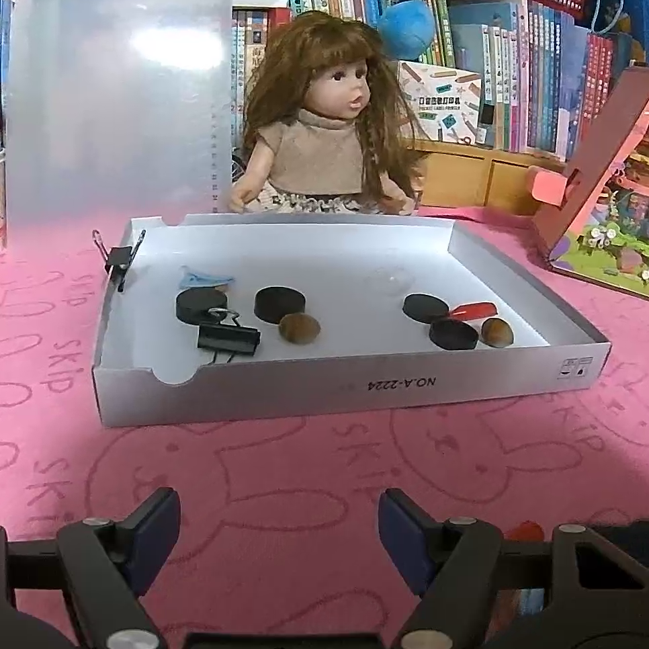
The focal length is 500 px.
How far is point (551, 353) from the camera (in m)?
0.26
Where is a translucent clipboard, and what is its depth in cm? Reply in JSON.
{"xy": [117, 81], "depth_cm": 40.4}
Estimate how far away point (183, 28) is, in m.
0.40
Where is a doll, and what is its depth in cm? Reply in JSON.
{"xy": [326, 121], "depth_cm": 43.6}
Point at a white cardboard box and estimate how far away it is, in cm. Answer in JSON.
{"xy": [353, 383], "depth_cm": 24.4}
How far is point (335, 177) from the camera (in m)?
0.47
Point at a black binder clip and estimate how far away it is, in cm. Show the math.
Position in the image: (228, 340)
Endpoints: (198, 336), (260, 336)
Apparent size = 260 - 198 = 62 px
True size: about 3.6 cm
Depth = focal length * true size / apparent size = 500 * 3.6 / 62 = 29.0 cm
